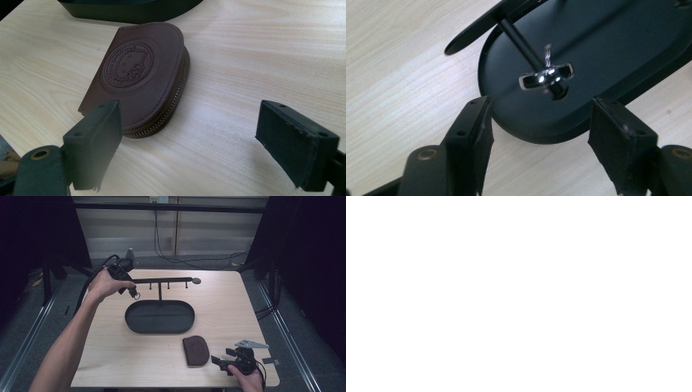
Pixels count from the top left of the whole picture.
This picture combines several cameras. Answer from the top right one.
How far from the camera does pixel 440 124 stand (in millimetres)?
270

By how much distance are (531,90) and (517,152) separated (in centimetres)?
7.9

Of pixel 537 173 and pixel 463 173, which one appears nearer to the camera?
pixel 463 173

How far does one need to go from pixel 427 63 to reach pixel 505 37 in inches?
3.74

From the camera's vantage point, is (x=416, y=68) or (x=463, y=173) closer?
(x=463, y=173)

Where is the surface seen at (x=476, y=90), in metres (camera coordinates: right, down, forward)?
(-0.050, -0.009, 0.268)

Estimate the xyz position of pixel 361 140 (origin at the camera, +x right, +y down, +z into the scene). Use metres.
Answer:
(-0.186, 0.050, 0.267)

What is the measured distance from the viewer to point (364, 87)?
0.262m

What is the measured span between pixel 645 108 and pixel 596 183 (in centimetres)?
11.2

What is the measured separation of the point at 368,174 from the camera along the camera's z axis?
0.272m

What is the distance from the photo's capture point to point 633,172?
0.241ft

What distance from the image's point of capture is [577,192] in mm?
288

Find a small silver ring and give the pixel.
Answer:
[546,76]

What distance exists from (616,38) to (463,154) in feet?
0.833

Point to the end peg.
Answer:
[520,41]

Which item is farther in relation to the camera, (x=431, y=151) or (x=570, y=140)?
(x=570, y=140)

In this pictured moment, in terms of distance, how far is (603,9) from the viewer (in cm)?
26.4

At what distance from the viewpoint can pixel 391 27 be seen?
25.7 centimetres

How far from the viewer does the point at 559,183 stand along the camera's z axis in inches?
11.22
